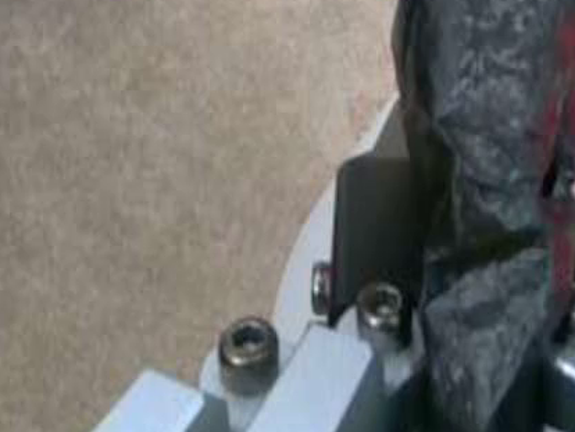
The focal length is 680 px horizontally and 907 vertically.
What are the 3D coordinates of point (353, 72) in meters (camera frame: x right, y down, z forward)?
(0.048, -0.078, 0.486)

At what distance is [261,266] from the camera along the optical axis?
1.405 ft

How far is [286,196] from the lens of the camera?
0.447 metres

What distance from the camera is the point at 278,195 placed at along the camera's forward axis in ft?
1.460

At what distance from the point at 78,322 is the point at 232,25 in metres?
0.182

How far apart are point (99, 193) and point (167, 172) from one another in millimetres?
41

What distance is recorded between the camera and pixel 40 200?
41.7cm

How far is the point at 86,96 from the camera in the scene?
1.454ft

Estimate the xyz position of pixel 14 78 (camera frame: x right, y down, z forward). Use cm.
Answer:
(-16.7, -6.5, 43.9)

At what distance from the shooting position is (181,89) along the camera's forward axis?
0.457m

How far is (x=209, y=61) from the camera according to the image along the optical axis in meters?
0.467

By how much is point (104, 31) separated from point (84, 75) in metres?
0.029

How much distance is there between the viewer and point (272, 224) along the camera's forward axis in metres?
0.438

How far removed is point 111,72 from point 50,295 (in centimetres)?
11.5

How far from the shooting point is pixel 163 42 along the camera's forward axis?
0.466m

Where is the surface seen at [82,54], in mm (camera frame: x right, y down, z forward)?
(-130, -79, 452)
